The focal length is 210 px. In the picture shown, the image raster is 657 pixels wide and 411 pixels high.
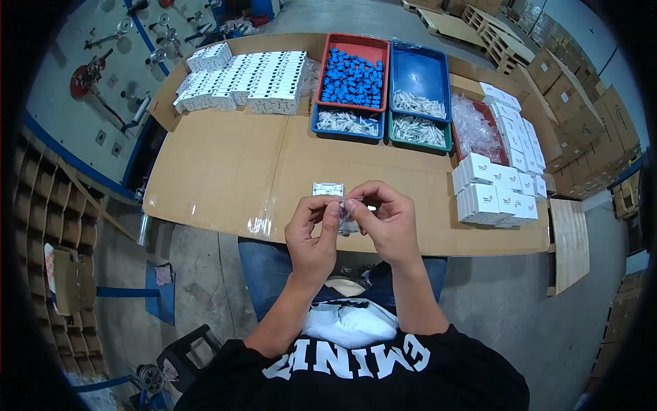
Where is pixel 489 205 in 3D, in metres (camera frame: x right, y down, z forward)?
(0.441, 0.017, 0.476)

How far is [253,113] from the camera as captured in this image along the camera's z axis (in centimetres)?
71.4

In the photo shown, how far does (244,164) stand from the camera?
0.647 meters

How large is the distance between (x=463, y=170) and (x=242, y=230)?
27.70 inches

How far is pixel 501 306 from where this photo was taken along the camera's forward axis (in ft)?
3.583

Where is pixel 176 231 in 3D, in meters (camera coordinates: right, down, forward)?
(-1.210, 0.247, 1.268)

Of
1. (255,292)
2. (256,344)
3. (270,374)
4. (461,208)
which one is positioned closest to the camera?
(270,374)

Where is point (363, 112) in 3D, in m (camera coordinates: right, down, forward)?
(0.103, -0.301, 0.686)

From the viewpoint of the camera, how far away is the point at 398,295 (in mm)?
317

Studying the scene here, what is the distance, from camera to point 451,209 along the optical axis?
1.981 feet

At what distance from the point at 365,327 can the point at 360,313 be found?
3.4cm

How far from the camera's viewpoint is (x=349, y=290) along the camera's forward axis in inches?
23.59

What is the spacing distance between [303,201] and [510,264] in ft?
5.930

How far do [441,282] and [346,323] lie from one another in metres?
0.344

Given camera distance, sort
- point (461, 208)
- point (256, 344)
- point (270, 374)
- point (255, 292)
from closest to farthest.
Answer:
1. point (270, 374)
2. point (256, 344)
3. point (255, 292)
4. point (461, 208)

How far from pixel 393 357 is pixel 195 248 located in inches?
57.79

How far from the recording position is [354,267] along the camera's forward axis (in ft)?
4.164

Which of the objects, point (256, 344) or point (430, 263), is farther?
point (430, 263)

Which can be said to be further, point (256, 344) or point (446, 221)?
point (446, 221)

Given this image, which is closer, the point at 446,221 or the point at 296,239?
the point at 296,239

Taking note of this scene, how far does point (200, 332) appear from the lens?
1049 millimetres

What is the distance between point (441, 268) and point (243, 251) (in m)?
0.615

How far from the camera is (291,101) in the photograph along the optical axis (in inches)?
25.26
